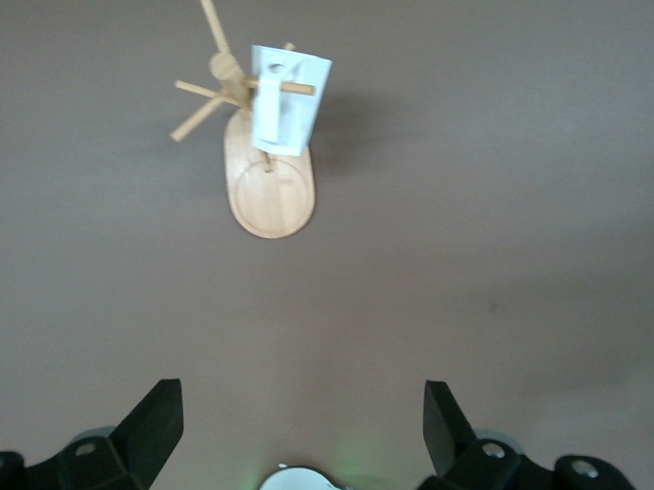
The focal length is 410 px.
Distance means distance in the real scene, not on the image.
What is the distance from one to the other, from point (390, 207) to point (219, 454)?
1.748ft

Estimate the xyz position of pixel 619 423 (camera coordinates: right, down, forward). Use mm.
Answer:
(532, 325, 738)

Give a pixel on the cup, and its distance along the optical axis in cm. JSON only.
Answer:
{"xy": [288, 97], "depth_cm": 43.7}

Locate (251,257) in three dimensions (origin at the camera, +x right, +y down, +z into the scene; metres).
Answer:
(-0.127, 0.021, 0.692)

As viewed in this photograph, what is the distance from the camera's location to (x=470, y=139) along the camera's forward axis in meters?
0.678

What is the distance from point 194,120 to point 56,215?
0.408m

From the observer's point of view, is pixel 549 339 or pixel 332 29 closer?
pixel 332 29

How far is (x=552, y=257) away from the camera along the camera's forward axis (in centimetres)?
70.2

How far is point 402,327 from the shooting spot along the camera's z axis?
0.711 m

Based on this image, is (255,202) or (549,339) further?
(549,339)

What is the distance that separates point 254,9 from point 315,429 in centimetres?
71.3

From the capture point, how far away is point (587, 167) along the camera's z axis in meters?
0.687

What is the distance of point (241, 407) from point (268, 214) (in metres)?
0.345

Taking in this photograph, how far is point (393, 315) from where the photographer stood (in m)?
0.708

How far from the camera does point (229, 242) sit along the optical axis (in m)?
0.689

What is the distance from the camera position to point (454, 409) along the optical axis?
12.7 centimetres

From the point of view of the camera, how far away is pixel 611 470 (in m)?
0.096

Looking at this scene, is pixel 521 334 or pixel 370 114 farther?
pixel 521 334
